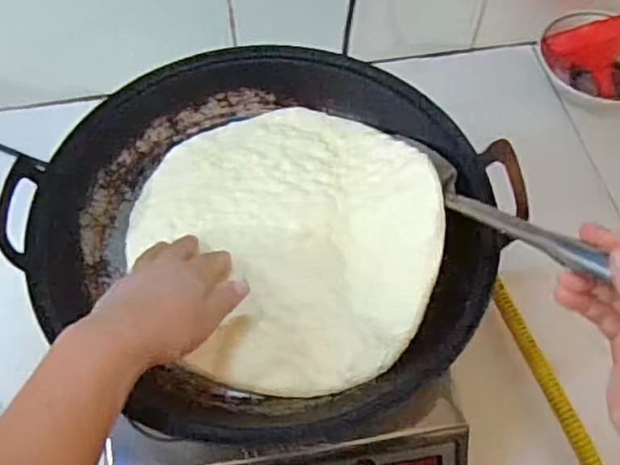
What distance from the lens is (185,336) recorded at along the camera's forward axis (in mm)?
412

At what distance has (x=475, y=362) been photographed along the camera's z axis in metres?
0.656

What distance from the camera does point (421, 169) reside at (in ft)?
1.744

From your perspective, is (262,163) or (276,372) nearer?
(276,372)

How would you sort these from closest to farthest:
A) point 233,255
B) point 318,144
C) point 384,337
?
point 384,337 < point 233,255 < point 318,144

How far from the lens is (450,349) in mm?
496

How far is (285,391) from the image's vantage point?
1.596 ft

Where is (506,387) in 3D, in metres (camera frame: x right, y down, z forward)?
(0.196, 0.155, 0.630)

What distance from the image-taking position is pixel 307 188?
0.573 meters

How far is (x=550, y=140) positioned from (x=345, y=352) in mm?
511

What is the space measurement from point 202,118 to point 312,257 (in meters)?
0.195

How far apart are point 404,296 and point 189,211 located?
0.208m

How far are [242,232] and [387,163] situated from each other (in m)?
0.144

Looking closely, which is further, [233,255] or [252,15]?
[252,15]

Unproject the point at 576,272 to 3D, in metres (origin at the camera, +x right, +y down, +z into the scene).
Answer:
(0.164, 0.025, 0.390)

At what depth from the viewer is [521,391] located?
2.040 ft

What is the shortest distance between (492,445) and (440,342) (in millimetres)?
187

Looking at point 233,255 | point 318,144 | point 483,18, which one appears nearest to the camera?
point 233,255

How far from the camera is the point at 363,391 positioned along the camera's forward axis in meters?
0.502

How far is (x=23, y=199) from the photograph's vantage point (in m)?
0.511

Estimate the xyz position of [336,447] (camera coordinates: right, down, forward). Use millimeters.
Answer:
(21, 173, 509)

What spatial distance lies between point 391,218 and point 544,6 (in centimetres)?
50.4
